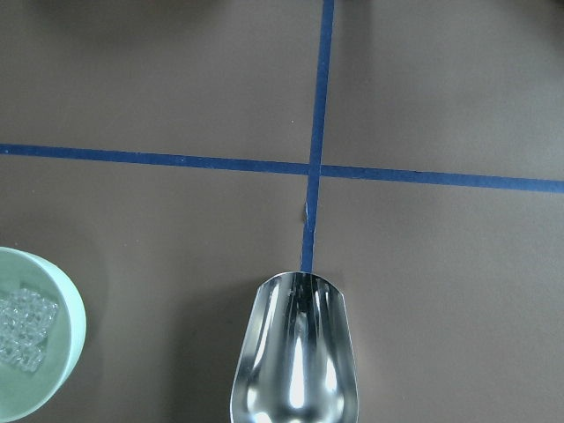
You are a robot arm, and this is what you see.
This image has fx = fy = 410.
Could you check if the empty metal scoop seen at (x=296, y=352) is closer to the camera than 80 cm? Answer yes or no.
Yes
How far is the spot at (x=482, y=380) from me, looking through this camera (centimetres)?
34
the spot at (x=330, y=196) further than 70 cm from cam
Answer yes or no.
No
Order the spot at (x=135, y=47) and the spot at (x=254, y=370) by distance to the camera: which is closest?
spot at (x=254, y=370)
